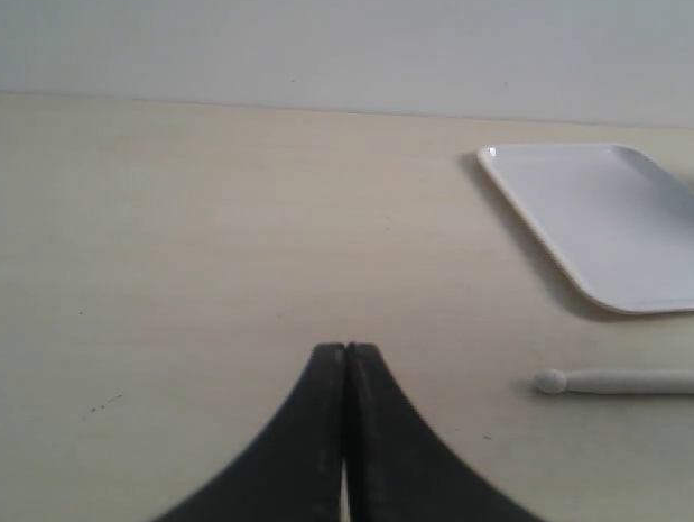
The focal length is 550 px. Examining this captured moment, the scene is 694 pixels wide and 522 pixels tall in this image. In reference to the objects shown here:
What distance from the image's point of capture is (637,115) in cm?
68.3

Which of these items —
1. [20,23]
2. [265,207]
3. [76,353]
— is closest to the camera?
[76,353]

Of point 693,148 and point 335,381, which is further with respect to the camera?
point 693,148

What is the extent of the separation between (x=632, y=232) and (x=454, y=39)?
288 mm

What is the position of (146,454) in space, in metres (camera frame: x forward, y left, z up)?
(0.289, 0.103, -0.098)

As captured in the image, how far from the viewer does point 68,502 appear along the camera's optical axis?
0.27m

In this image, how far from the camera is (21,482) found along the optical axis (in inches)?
10.73

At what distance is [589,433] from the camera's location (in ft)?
1.05

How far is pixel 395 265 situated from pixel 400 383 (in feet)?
0.38

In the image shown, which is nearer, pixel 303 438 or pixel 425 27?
pixel 303 438

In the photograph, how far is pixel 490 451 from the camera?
0.30m

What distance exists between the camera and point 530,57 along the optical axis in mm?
631

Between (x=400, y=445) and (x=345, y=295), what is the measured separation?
12.48 inches

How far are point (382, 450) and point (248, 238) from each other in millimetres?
376

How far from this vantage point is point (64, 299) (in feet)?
1.22

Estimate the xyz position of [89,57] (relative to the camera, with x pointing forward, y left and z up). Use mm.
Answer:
(613, 288, 227)

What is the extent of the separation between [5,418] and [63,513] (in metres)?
0.07

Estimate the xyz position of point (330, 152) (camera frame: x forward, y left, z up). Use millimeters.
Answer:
(573, 18, 114)

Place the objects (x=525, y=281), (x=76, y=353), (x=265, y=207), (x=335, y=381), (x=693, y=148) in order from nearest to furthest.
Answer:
(x=335, y=381)
(x=76, y=353)
(x=525, y=281)
(x=265, y=207)
(x=693, y=148)

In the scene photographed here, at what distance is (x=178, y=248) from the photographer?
1.392 feet

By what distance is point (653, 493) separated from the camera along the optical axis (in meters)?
0.29

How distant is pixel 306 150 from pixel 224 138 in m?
0.09
